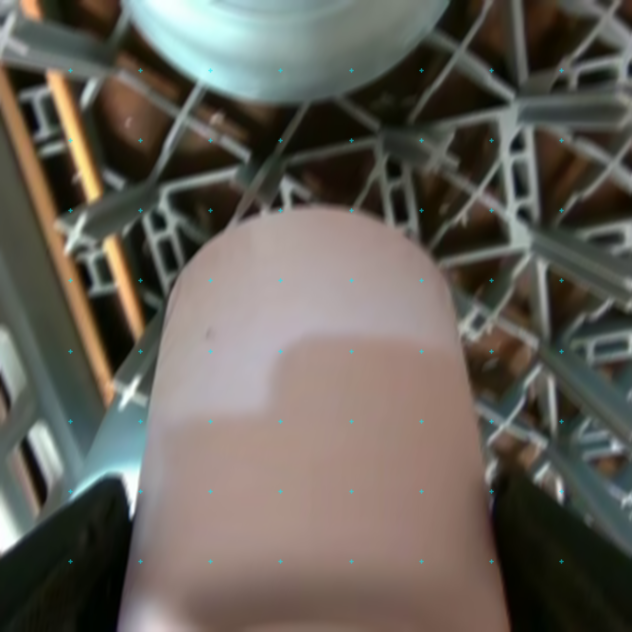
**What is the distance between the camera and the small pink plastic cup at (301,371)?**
8.4 cm

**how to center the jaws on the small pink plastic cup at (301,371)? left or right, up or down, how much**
0.1 cm right and 2.9 cm up

